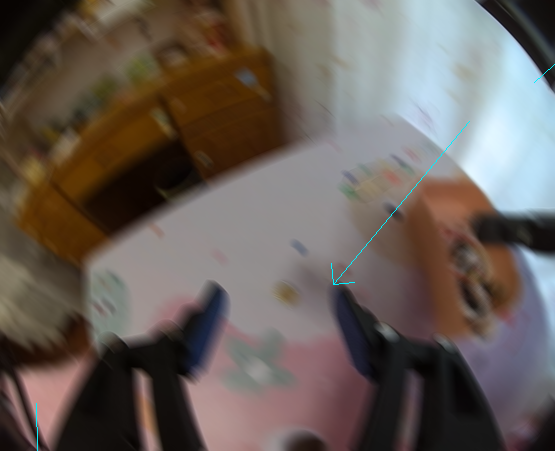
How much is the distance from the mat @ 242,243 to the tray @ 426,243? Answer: approx. 8.3 inches
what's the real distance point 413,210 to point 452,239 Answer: approx. 2.4 inches
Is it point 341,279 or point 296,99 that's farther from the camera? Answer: point 296,99
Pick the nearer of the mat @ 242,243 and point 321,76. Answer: the mat @ 242,243
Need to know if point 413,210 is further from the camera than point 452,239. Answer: yes
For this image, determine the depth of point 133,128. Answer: approx. 18.7 inches
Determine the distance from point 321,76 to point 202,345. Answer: approx. 20.2 inches
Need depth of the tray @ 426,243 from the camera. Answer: approx. 7.6 inches
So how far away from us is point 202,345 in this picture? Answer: approx. 3.0 inches
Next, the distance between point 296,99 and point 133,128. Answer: approx. 19.5 inches
